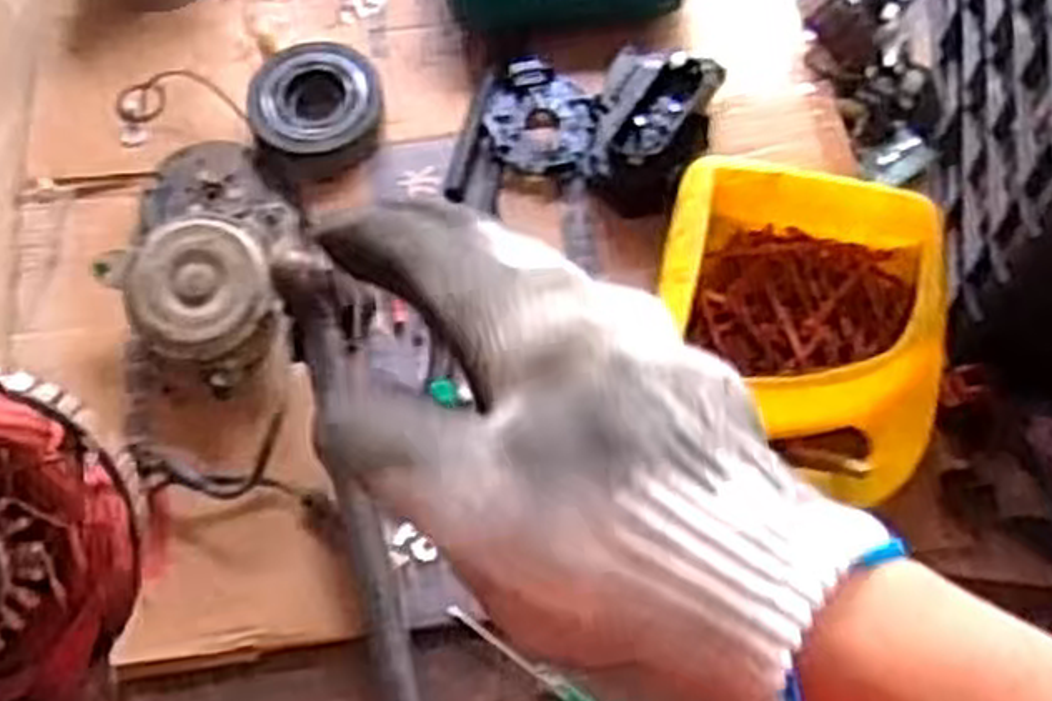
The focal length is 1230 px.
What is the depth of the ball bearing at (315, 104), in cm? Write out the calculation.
Endpoints: (315, 41), (315, 183)
Actual span ≈ 11.0 cm
Span in pixels = 183 − 41 = 142 px
Depth = focal length × actual span ÷ span in pixels = 1230 × 11.0 ÷ 142 = 95.3 cm
